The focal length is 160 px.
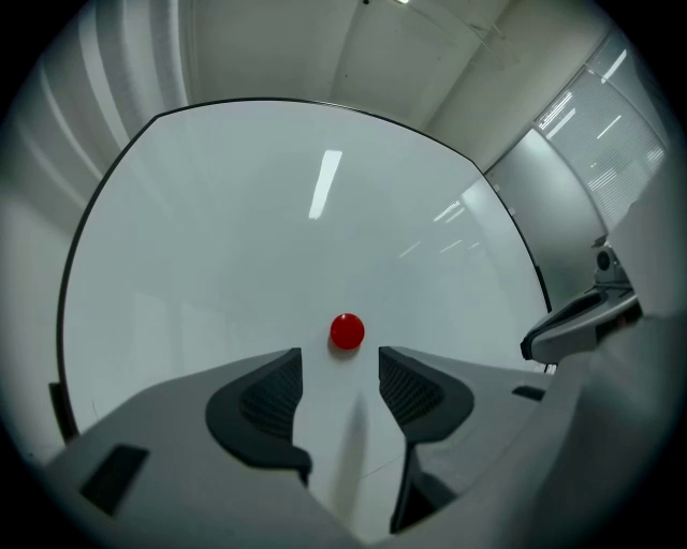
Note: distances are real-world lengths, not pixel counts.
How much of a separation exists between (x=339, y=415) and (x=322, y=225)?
0.188 m

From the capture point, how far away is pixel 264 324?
0.126 m

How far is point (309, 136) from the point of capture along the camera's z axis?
0.773ft

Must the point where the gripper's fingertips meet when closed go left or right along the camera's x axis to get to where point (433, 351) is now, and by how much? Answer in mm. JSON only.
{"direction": "right", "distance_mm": 96}

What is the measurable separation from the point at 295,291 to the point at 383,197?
7.16 inches

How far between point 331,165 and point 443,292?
0.241 m

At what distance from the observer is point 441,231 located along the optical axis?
0.786 feet

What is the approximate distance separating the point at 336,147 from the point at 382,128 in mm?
231

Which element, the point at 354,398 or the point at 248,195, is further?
the point at 248,195

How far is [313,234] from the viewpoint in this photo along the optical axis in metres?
0.169

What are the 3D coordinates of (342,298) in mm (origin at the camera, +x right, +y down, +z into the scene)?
(1, 26, 153)

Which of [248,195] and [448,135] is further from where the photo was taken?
[448,135]

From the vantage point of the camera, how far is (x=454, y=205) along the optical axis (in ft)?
0.958

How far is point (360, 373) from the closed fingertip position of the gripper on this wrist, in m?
0.047

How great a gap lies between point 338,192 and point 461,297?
8.87 inches

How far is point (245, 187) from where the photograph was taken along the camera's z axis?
0.542 feet

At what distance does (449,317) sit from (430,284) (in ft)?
0.165

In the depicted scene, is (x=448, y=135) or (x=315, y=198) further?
(x=448, y=135)

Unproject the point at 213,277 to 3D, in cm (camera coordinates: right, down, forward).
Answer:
(-11.7, 0.5, 12.4)

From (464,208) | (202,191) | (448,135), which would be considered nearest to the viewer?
(202,191)

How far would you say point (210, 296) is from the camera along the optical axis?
11.9 cm

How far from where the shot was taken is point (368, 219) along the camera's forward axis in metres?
0.198

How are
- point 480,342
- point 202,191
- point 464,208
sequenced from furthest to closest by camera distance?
point 464,208, point 480,342, point 202,191

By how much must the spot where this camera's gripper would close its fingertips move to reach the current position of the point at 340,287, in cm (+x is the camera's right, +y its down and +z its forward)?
(-0.9, -3.7, 4.6)

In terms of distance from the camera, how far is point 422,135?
17.37 inches

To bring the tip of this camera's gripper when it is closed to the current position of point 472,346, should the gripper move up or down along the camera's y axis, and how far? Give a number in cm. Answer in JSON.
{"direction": "down", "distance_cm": 5.3}

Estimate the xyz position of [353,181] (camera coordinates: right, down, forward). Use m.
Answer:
(0.017, -0.130, 0.217)
